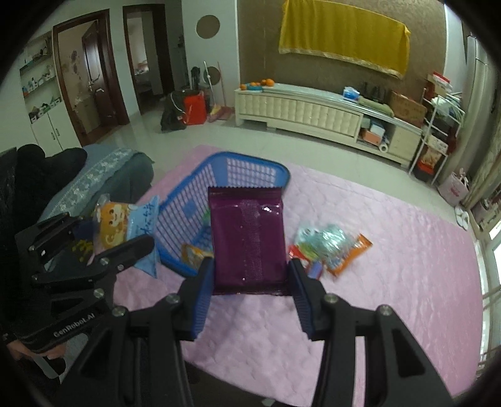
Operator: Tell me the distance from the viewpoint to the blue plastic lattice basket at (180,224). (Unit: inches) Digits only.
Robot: 13.5
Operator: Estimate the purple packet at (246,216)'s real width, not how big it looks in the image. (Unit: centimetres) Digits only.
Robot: 4.5
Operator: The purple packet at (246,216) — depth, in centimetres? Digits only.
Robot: 12.3
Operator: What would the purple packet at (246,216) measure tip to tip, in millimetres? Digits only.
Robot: 69
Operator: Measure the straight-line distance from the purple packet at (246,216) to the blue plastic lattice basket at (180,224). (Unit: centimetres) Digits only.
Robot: 25.6
